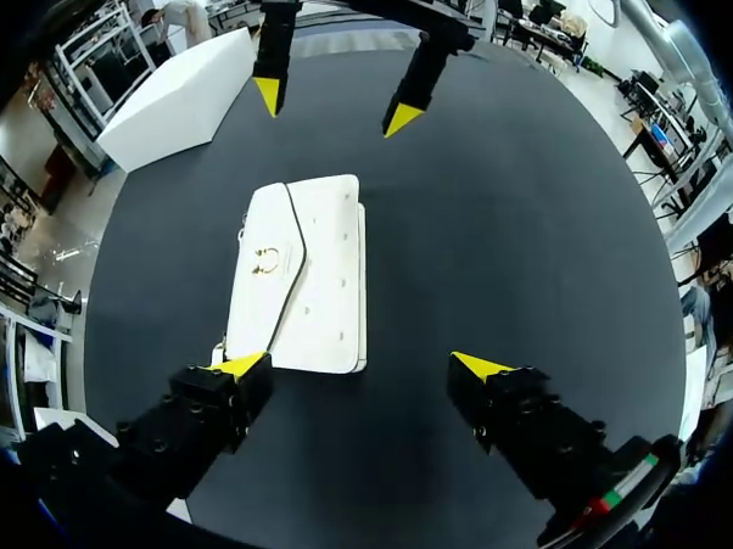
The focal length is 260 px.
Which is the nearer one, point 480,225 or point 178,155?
point 480,225

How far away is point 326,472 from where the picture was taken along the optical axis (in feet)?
0.71

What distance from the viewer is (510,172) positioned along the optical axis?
1.139 feet

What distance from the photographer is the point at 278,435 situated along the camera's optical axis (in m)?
0.23

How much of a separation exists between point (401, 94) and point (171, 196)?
43.5 cm

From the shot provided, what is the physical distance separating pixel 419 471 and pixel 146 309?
16.83 inches

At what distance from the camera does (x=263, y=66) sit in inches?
5.18

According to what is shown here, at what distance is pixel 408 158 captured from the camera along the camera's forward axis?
0.36 meters

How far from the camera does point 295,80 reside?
471 millimetres

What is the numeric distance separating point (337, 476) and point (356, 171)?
392 mm

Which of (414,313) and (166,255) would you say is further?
(166,255)

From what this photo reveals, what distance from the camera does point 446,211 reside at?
0.32m

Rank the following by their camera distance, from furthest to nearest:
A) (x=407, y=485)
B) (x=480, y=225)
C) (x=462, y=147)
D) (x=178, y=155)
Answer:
(x=178, y=155)
(x=462, y=147)
(x=480, y=225)
(x=407, y=485)

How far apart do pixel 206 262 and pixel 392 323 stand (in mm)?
261

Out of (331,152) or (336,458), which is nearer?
(336,458)

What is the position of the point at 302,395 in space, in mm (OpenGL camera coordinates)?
(-67, -129, -249)

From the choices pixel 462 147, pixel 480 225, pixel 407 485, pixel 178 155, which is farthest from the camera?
pixel 178 155

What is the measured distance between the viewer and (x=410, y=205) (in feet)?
1.07

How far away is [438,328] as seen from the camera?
0.887 ft

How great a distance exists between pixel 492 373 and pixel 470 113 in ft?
1.63

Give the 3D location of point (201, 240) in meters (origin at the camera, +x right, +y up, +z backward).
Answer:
(-0.241, 0.049, -0.320)

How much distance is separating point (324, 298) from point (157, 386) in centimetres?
28.7

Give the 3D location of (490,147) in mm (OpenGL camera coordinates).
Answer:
(213, 215, -367)
